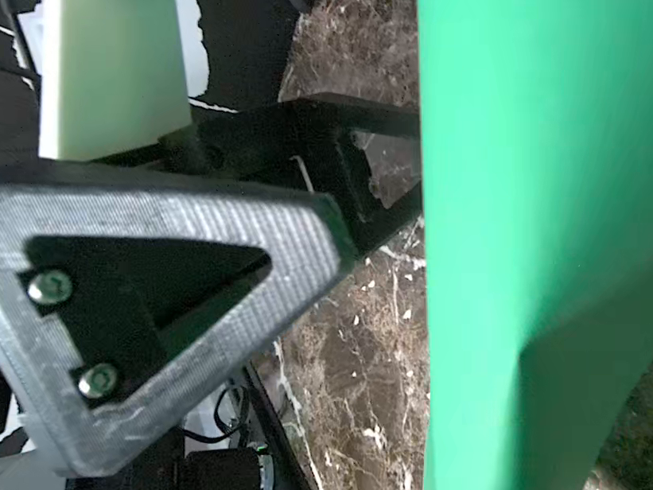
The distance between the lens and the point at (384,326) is 14.3 inches.
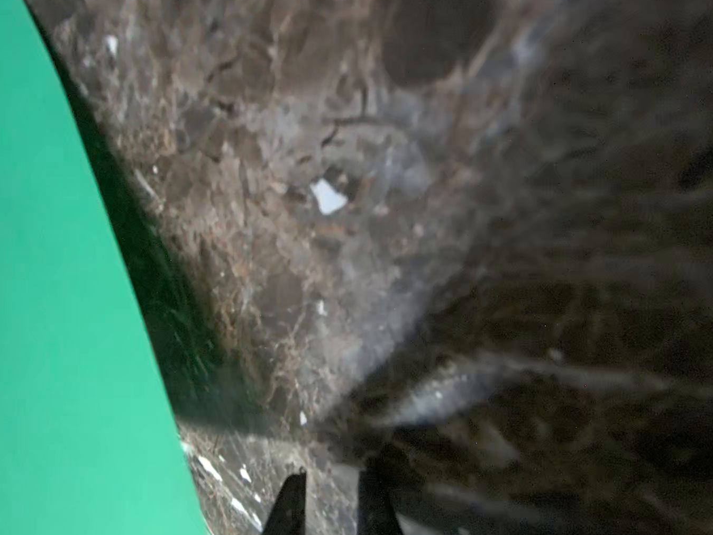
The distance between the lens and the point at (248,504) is 5.6 inches.
